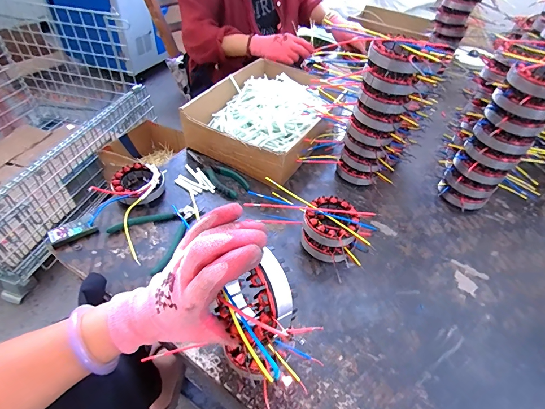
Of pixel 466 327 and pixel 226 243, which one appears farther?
pixel 466 327

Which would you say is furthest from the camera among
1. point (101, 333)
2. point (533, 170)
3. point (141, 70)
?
point (141, 70)

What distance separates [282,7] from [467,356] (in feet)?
3.521

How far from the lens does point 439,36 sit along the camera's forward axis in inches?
37.34

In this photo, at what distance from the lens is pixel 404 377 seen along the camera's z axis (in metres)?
0.399

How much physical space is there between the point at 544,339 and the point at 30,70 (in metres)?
1.929

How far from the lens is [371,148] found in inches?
22.77

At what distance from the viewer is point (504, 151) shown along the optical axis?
0.527m

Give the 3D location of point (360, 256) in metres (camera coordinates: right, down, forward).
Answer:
(0.141, 0.083, 0.516)

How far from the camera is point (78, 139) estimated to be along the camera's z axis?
103.3cm

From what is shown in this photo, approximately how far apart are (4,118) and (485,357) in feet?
6.172

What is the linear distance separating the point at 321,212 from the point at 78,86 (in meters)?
1.327

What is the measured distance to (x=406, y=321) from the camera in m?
0.451

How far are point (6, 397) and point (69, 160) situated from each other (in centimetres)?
89.7

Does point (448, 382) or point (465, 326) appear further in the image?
point (465, 326)

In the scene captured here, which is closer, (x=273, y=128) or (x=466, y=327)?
(x=466, y=327)

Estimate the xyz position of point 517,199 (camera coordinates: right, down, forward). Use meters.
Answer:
(0.495, -0.010, 0.653)

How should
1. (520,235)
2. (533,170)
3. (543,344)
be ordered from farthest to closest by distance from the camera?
(533,170), (520,235), (543,344)

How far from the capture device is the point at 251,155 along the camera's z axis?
587mm

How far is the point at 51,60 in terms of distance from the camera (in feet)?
4.502

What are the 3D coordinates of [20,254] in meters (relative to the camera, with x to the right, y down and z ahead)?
(-0.731, 0.145, 0.914)

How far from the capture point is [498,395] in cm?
39.2

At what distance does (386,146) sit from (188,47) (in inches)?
30.12
